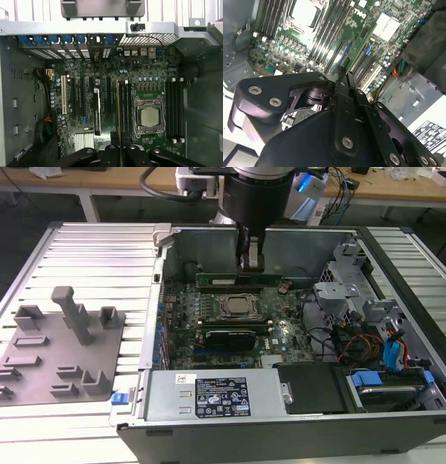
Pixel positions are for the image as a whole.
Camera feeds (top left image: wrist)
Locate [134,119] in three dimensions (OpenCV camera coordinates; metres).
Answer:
(0.057, 0.083, 0.332)

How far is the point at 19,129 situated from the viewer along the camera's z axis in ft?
0.67

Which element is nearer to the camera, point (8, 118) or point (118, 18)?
point (8, 118)

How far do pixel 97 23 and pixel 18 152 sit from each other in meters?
0.21

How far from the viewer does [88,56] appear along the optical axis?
0.971 ft

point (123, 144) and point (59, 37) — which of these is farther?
point (59, 37)

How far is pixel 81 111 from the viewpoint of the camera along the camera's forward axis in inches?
12.63

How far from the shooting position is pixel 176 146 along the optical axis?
0.34 metres

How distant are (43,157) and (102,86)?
17.8 centimetres

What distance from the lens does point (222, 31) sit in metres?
0.19

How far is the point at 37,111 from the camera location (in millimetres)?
268

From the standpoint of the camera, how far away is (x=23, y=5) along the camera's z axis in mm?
324

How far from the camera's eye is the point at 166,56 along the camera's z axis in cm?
33.9

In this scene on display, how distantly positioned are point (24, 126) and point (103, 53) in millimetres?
184

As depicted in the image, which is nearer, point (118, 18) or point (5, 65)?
point (5, 65)

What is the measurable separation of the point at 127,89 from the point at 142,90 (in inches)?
1.38

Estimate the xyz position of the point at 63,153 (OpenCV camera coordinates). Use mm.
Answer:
(-113, 160, 319)
